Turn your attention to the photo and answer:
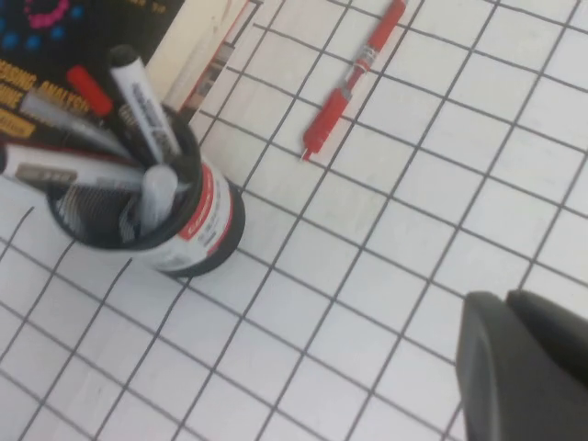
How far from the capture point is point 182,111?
0.42m

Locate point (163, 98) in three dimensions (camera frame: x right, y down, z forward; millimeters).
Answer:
(-87, -91, 394)

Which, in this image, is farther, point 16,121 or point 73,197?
point 16,121

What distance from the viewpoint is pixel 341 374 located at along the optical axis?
345 millimetres

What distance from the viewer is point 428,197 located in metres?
0.36

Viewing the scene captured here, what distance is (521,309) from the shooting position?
0.10 meters

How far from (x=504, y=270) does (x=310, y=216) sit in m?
0.13

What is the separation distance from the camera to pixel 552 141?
355 millimetres

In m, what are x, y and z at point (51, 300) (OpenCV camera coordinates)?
(-0.170, 0.054, 0.405)

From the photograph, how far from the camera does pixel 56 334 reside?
15.63 inches

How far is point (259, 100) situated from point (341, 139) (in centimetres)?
7.0

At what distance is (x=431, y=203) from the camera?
0.36 m

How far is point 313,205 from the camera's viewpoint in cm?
37.9

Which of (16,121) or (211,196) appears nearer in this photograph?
(211,196)

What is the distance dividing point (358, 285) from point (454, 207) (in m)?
0.08

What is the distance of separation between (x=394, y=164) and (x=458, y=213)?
0.174ft

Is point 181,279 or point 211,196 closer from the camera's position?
point 211,196

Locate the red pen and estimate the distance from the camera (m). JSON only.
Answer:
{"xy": [354, 77], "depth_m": 0.396}
